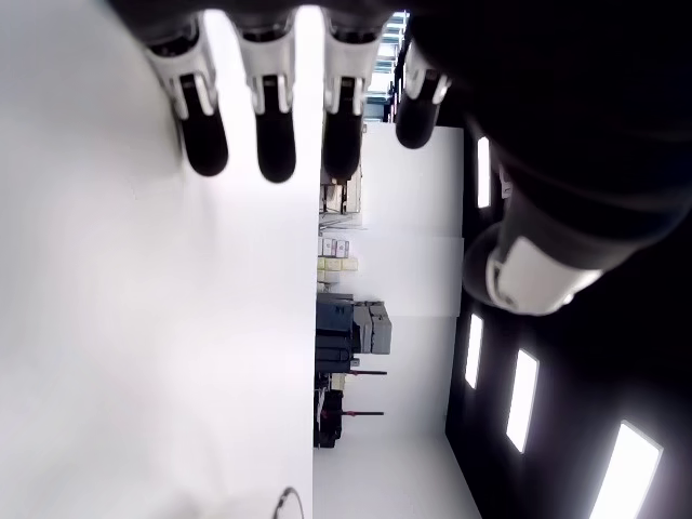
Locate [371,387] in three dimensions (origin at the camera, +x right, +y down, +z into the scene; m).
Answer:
(0.261, 1.151, 4.257)

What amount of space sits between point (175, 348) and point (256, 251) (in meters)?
0.12

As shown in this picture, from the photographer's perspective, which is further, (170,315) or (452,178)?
(452,178)

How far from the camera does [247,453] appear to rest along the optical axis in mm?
234

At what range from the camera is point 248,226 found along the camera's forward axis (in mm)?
218

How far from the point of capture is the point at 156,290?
0.355ft

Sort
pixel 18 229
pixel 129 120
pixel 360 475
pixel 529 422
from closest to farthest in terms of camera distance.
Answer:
pixel 18 229 < pixel 129 120 < pixel 529 422 < pixel 360 475

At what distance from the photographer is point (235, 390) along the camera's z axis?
0.671 feet

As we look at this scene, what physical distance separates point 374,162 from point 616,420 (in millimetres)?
2916

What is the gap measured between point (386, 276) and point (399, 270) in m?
0.13

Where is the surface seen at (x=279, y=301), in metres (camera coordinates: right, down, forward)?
(-0.049, 0.025, 0.341)

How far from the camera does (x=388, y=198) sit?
13.241 feet

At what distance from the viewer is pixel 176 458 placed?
0.12 meters

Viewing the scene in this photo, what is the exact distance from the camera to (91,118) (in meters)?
0.07

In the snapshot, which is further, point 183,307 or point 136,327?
point 183,307

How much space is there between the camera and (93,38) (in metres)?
0.06

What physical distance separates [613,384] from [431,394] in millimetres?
2285

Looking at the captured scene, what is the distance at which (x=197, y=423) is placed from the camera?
144mm

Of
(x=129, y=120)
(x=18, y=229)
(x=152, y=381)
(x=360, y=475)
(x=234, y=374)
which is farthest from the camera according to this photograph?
(x=360, y=475)

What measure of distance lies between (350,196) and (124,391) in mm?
3694

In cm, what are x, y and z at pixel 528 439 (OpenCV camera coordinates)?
(135.1, 125.9, 291.9)

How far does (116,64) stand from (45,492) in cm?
8.2

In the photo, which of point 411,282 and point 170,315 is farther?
point 411,282
